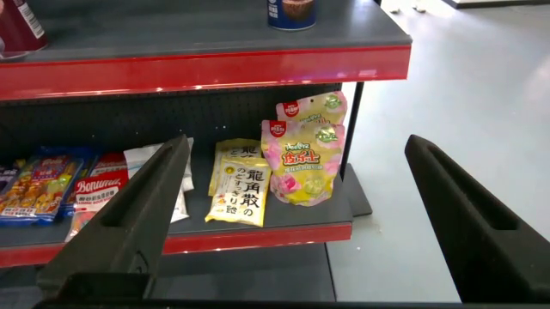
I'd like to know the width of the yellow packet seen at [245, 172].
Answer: Best guess: 119 millimetres.
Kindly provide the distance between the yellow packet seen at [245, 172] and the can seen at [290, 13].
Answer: About 436 millimetres apart.
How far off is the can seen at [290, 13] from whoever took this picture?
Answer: Somewhere near 342 millimetres.
